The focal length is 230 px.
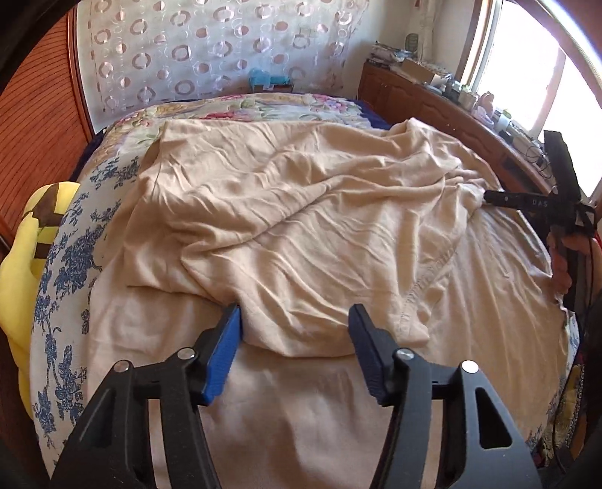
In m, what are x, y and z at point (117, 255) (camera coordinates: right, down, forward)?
(-0.126, 0.001, 0.131)

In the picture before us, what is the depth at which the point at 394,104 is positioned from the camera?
1.446 m

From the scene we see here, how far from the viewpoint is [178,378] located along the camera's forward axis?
6.1 cm

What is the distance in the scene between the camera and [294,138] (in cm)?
21.7

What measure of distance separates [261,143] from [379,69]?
2.043 metres

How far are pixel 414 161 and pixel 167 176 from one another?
0.240 m

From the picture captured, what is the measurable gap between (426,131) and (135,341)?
40.2cm

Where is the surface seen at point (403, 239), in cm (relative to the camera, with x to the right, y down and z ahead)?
(8.6, -1.1, 17.0)

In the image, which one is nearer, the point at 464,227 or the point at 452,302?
the point at 452,302

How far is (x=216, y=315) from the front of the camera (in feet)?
0.401

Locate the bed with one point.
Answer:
(68, 263)

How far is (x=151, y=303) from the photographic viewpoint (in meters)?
0.119

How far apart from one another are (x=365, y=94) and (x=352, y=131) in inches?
81.38

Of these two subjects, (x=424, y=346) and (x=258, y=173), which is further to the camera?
(x=258, y=173)

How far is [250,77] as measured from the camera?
1430mm

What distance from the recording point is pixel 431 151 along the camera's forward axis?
0.814ft

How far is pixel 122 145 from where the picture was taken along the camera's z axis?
25.26 inches

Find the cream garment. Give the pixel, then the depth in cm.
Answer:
(301, 211), 17.1 cm

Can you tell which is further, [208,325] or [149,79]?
[149,79]
